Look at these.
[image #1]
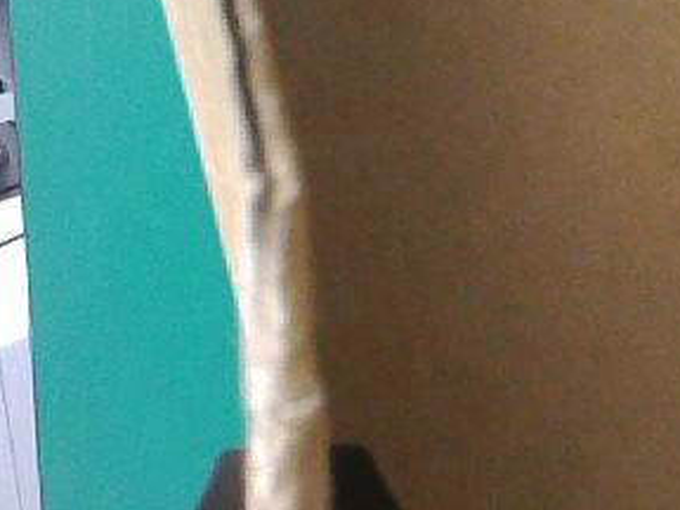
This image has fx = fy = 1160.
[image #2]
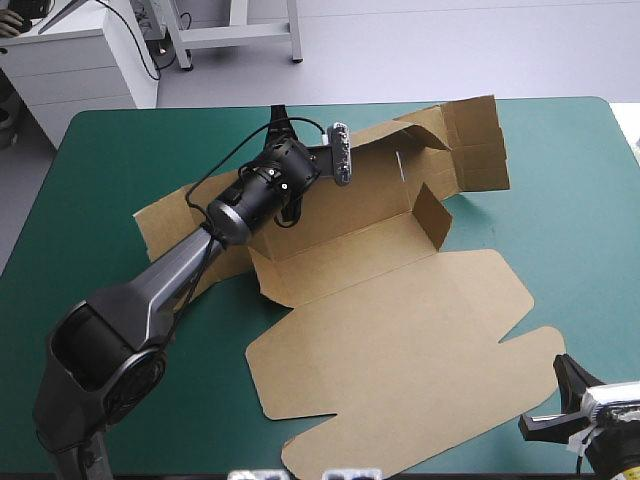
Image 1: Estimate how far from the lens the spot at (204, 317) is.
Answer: Around 16 in
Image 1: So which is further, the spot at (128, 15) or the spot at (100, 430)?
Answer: The spot at (100, 430)
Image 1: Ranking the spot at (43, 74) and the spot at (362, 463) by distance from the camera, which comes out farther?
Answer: The spot at (43, 74)
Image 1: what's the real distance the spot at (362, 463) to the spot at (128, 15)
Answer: Around 12 in
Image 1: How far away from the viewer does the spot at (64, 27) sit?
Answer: Around 16 in
